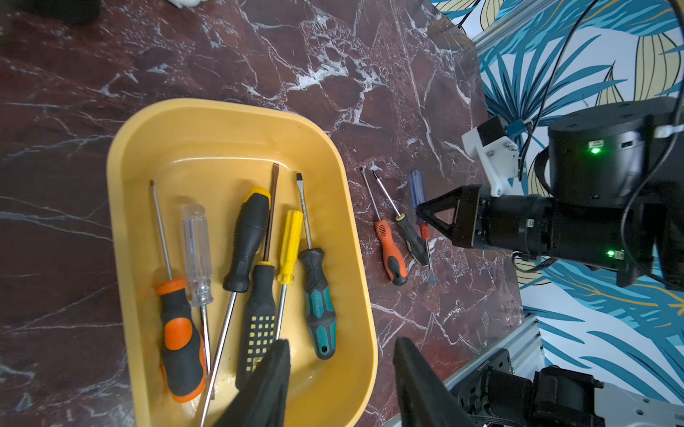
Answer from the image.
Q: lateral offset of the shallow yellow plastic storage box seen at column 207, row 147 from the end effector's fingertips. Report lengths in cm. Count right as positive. -11.4
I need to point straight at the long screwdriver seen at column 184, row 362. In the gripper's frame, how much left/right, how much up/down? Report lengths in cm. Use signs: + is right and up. [-10.8, -7.2]
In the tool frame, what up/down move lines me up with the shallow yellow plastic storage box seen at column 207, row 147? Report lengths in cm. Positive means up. 4.2
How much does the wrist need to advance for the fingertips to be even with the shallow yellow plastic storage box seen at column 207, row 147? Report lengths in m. 0.144
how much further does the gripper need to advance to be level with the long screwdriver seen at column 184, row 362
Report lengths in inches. 1.6
